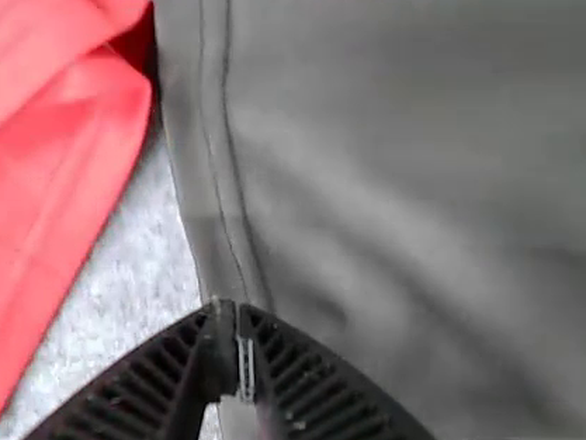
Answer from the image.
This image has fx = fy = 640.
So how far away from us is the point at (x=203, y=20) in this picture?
The z-distance from the camera to the point at (x=203, y=20) is 16.5 centimeters.
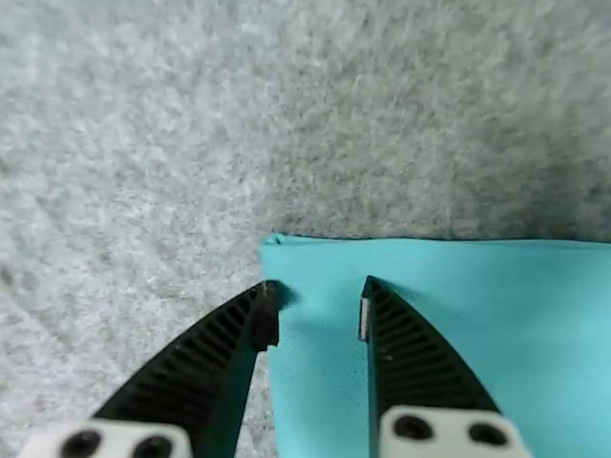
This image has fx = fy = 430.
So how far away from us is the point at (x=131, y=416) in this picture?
The z-distance from the camera to the point at (x=131, y=416) is 7.9 centimeters.
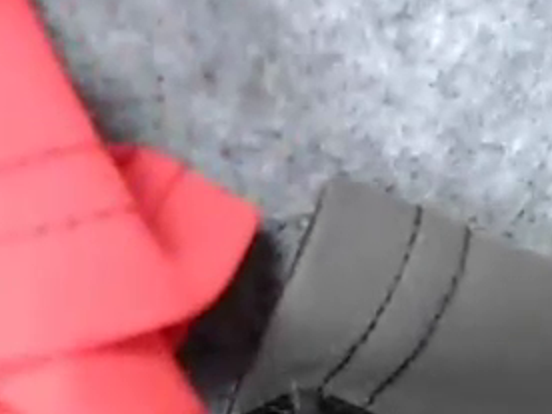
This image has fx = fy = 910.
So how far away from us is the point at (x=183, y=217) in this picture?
The z-distance from the camera to the point at (x=183, y=217) is 10.0 centimeters.
